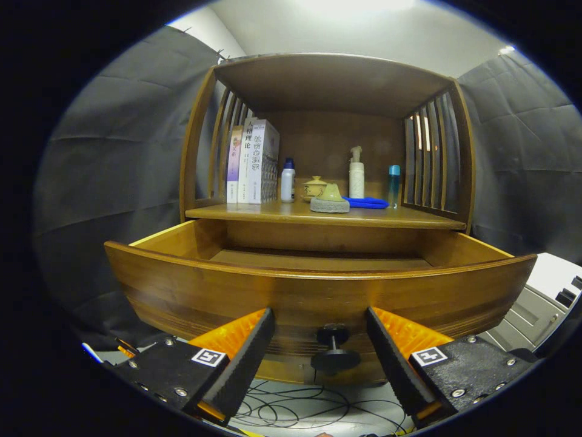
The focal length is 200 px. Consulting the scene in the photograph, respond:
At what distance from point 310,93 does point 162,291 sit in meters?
0.60

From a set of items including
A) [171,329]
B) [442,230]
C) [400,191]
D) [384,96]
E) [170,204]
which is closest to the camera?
[171,329]

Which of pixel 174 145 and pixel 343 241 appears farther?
pixel 174 145

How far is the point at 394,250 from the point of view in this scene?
0.43 m

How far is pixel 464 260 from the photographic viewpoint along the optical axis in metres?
0.23

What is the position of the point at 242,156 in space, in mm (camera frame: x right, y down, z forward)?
(-131, -187, 493)

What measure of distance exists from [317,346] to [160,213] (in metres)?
0.93

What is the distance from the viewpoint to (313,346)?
14.2 cm

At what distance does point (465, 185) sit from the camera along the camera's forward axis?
0.26 metres

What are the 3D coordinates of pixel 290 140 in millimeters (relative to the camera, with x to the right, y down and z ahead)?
(-10, -303, 628)

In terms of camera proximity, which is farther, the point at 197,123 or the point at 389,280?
the point at 197,123

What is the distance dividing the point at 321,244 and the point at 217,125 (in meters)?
0.41

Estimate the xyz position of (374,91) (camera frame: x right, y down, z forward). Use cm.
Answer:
(20.7, -40.1, 39.7)

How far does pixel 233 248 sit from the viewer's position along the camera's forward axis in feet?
1.54

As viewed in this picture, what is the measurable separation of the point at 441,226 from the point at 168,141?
1.14 m

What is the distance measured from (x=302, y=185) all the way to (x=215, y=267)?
1.767ft

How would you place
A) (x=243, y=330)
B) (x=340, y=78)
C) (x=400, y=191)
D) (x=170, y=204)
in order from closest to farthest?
(x=243, y=330) → (x=340, y=78) → (x=400, y=191) → (x=170, y=204)

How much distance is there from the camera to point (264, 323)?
11.9 centimetres

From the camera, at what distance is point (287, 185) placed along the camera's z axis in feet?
1.73

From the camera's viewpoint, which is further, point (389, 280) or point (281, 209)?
point (281, 209)

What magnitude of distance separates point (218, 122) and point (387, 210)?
18.97 inches

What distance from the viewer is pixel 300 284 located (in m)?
0.14

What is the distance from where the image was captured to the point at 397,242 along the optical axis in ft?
1.40
